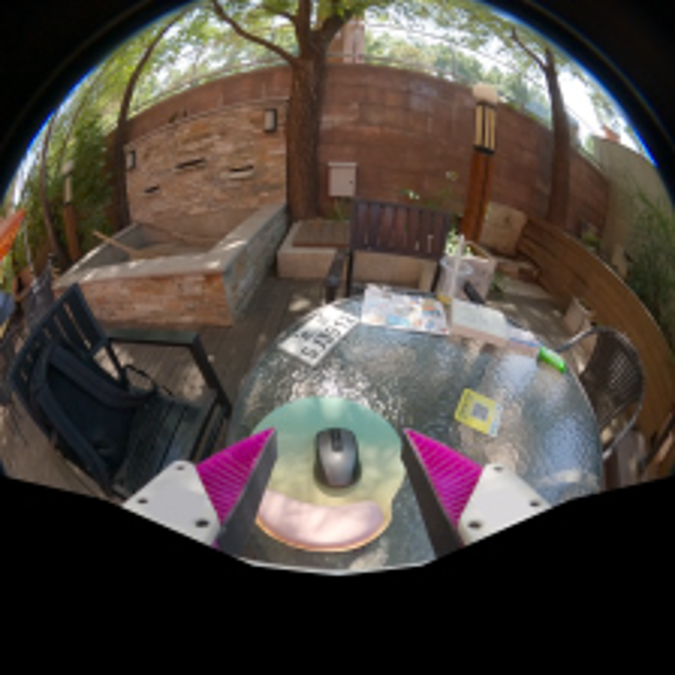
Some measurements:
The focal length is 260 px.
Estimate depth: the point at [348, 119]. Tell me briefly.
Roughly 2.34 m from the viewpoint.
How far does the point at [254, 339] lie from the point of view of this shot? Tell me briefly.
Estimated at 1.63 m.
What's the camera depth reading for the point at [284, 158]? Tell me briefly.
Somewhere near 2.50 m.
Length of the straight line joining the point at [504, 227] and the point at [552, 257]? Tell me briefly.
0.87 m
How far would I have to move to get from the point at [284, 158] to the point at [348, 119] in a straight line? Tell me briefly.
It comes to 0.93 m.
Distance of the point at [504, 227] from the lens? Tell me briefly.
Its depth is about 2.92 m.
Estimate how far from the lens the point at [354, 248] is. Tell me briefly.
Maybe 1.24 m.
